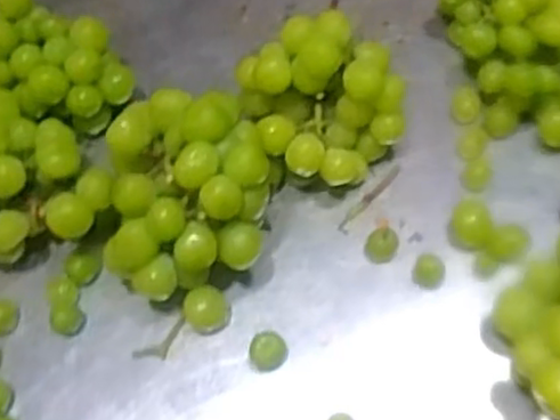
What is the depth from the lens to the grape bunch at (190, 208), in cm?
51.0
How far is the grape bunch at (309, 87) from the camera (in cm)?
55.5
